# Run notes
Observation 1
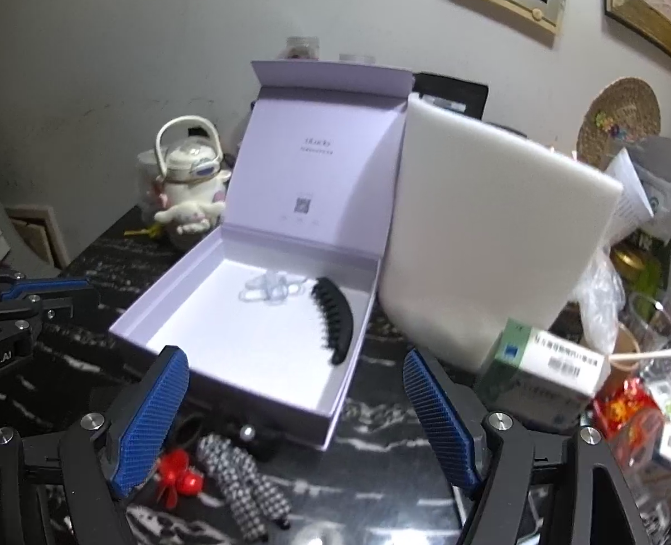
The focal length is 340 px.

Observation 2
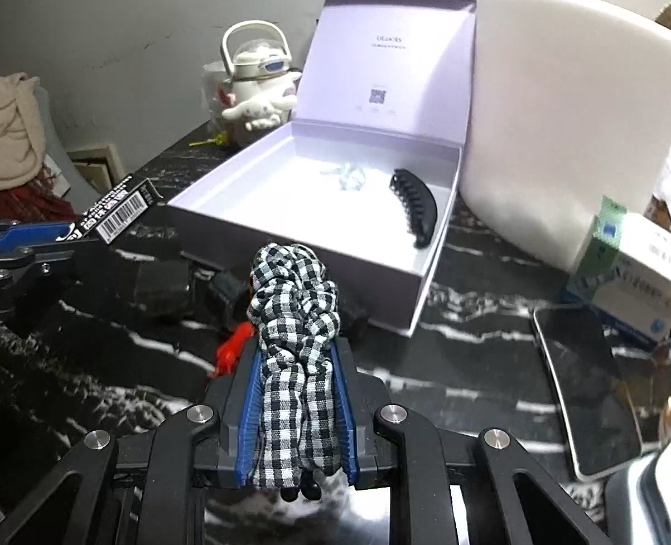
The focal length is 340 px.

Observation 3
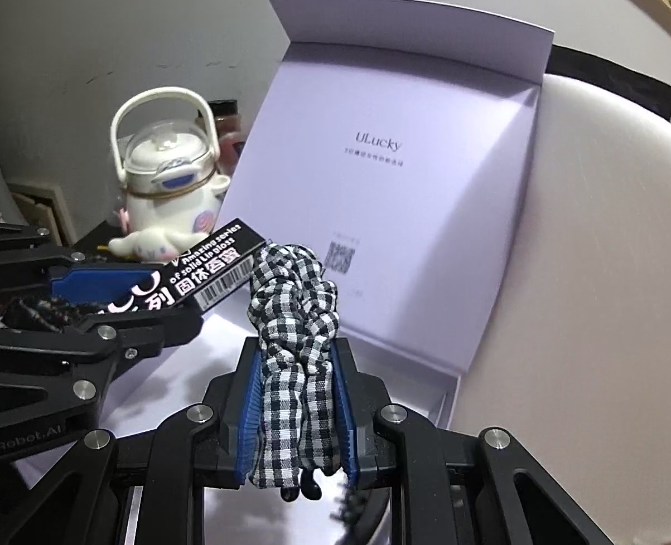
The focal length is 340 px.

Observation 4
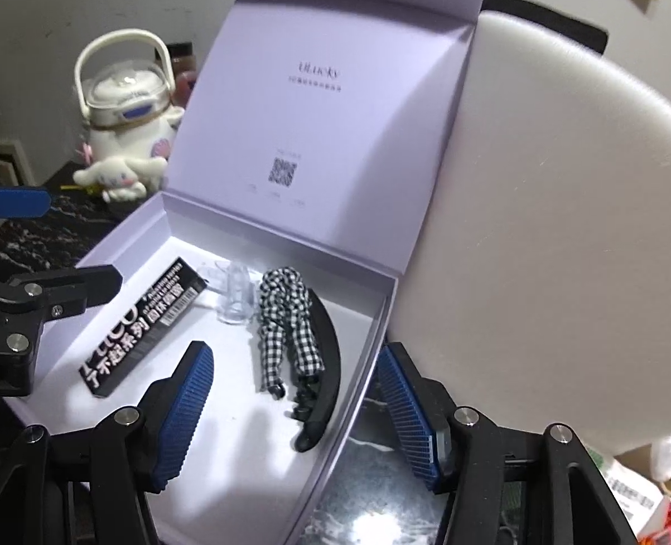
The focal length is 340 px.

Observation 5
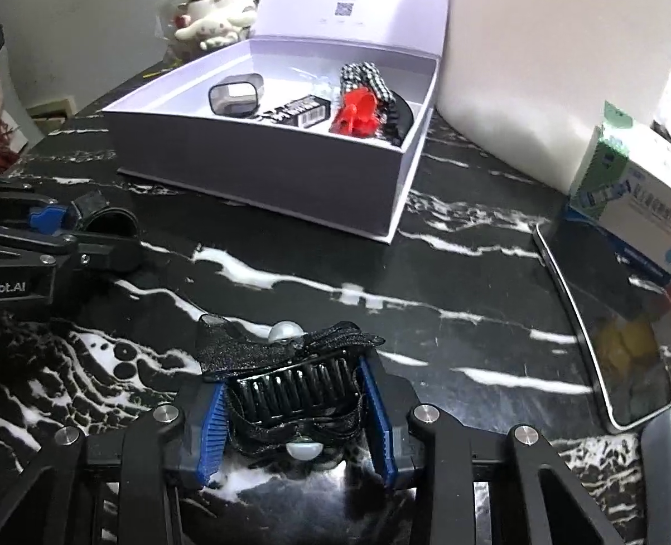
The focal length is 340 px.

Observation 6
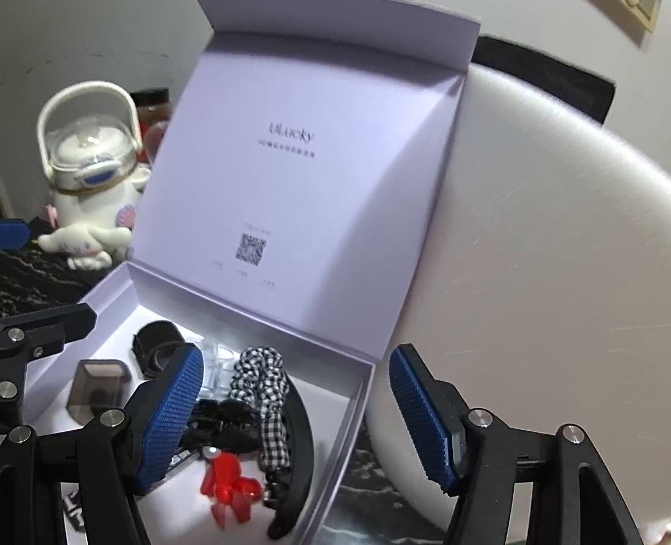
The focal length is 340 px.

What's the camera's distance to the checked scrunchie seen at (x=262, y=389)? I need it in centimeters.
21.6 cm.
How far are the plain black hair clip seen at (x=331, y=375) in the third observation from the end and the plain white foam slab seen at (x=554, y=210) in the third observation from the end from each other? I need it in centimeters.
17.3 cm.
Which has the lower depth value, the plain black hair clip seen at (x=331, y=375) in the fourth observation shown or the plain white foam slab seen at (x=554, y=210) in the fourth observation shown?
The plain white foam slab.
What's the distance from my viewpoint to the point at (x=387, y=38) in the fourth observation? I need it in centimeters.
22.9 cm.
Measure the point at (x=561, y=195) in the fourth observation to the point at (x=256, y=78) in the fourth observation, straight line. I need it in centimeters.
24.3 cm.
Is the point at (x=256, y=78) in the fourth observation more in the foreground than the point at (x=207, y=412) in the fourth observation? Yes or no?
No.
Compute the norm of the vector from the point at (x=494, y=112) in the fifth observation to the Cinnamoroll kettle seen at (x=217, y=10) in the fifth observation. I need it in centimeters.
32.2 cm.
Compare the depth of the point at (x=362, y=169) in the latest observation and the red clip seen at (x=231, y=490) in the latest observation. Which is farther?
The point at (x=362, y=169) in the latest observation.
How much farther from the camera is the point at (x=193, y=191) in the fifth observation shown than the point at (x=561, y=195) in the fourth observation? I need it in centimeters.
9.4 cm.
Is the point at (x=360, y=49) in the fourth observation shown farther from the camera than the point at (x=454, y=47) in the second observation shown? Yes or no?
No.
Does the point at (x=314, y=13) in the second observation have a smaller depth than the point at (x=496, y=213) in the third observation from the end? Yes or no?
No.
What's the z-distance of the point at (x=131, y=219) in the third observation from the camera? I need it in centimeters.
25.8 cm.
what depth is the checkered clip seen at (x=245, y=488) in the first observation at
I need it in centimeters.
21.4 cm.
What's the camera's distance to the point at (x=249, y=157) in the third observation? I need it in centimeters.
26.9 cm.
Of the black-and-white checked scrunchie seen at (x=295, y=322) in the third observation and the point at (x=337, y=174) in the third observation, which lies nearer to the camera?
The black-and-white checked scrunchie seen at (x=295, y=322) in the third observation.
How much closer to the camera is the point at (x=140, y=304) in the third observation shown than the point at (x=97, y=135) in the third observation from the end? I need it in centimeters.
10.4 cm.
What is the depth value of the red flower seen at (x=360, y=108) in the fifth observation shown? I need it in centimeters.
24.5 cm.
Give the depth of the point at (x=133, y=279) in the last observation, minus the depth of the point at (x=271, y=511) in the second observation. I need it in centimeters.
11.2 cm.
